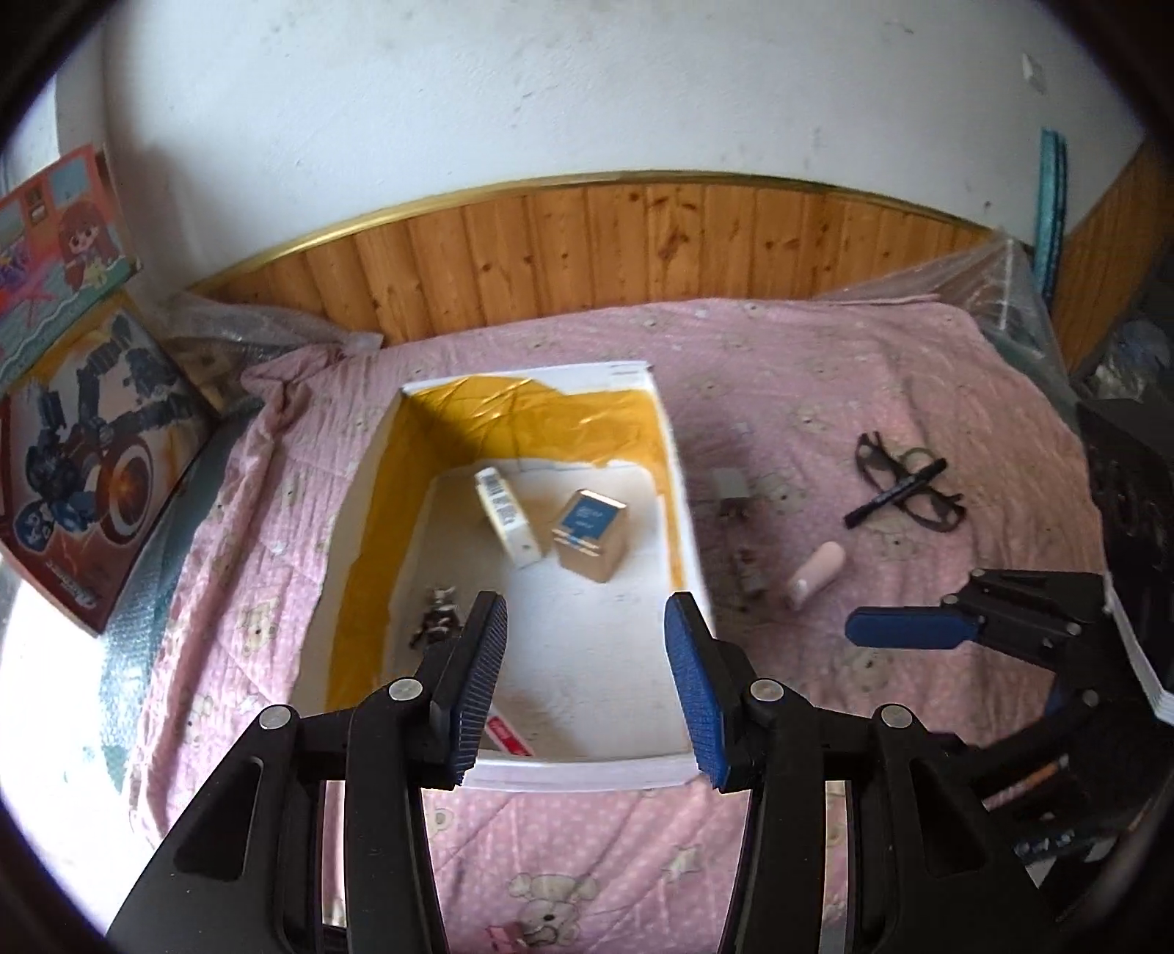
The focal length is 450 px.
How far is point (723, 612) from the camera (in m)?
0.336
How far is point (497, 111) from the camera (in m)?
0.468
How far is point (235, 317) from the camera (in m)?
0.540
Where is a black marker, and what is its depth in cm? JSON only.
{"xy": [892, 494], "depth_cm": 36.1}
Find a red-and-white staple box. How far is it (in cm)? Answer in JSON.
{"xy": [507, 734], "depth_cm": 28.1}
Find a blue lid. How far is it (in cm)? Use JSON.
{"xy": [593, 536], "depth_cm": 33.6}
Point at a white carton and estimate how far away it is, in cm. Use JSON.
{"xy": [507, 518], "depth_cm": 35.1}
